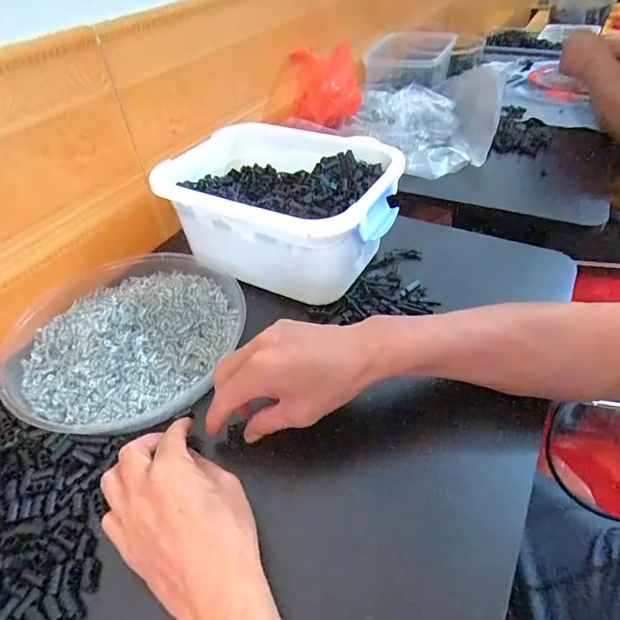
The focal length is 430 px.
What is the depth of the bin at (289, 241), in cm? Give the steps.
Edges: (148, 176), (401, 176)
Real span ≈ 29.9 cm
Apparent span = 401 - 148 = 253 px
Distance from the camera = focal length · real span / apparent span = 430 · 29.9 / 253 = 50.8 cm
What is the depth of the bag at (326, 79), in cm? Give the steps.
Edges: (339, 43), (338, 126)
Real span ≈ 14.0 cm
Apparent span = √((339 - 338)² + (126 - 43)²) = 83 px
Distance from the camera = focal length · real span / apparent span = 430 · 14.0 / 83 = 72.5 cm
